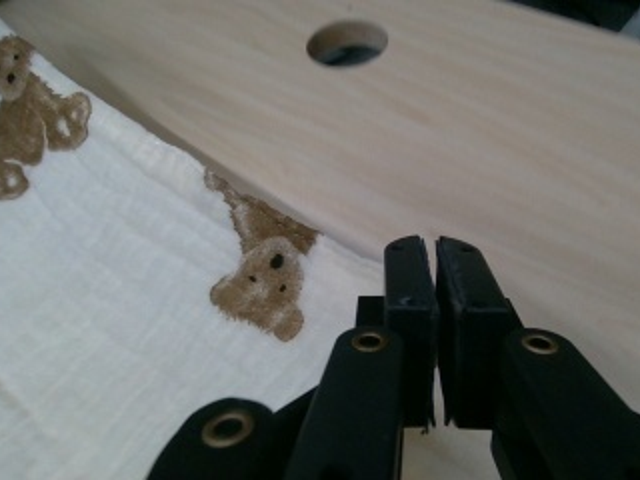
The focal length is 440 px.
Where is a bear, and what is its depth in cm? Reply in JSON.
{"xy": [255, 295], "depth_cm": 16.8}
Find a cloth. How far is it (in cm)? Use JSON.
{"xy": [117, 241], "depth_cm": 18.7}
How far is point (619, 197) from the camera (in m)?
0.186
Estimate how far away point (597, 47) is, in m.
0.240
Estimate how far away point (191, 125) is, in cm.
23.3
